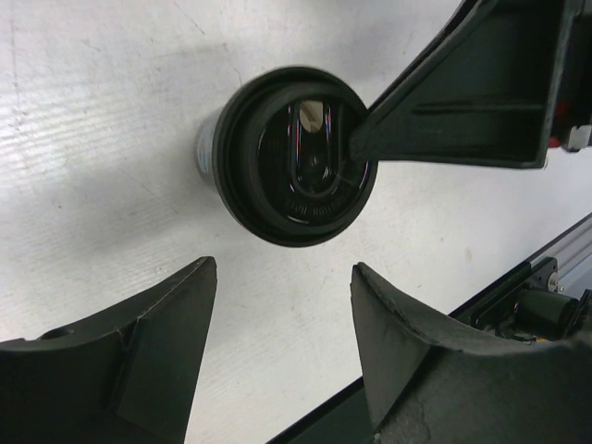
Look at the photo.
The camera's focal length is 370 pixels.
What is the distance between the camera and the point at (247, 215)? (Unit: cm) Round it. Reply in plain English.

Maybe 17 centimetres.

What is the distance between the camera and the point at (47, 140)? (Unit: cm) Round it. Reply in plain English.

Maybe 21 centimetres.

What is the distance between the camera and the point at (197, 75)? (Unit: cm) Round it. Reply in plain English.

Maybe 24 centimetres.

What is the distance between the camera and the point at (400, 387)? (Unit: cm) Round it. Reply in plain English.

Maybe 8 centimetres.

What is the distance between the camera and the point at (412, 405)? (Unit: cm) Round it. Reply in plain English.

Maybe 7 centimetres.

